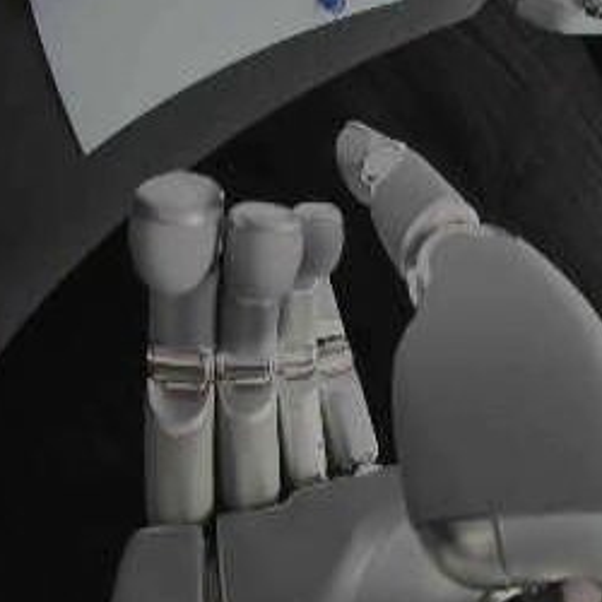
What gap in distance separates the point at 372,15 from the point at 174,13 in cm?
27.3

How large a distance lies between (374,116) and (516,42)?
44.14 inches

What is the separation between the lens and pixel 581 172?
1.032 meters

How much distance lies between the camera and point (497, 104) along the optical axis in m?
0.937

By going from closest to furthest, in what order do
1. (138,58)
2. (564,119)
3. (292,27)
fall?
(138,58) < (292,27) < (564,119)

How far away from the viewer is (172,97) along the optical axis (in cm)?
23.7

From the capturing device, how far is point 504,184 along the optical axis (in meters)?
0.840

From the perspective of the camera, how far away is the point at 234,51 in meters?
0.236

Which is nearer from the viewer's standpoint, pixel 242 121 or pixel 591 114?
pixel 242 121

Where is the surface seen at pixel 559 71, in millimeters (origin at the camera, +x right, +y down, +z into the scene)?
(1414, -1072, 1251)

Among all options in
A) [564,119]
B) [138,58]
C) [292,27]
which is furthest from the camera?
[564,119]

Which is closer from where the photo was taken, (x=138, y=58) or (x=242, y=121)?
(x=138, y=58)

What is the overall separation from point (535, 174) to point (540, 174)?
3.6 centimetres

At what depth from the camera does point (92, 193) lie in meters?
0.245

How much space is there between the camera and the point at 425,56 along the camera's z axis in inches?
34.68

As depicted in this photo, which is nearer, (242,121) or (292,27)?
(292,27)

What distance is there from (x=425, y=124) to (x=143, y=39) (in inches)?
32.46

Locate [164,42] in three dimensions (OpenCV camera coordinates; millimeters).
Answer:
(-96, -131, 181)

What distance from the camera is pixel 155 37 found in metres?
0.172

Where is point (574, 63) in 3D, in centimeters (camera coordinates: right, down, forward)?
(174.2, -129.3, 139.2)

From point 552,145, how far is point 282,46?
130.4 centimetres

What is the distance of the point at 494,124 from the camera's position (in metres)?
0.902

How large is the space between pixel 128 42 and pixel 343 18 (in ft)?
0.792
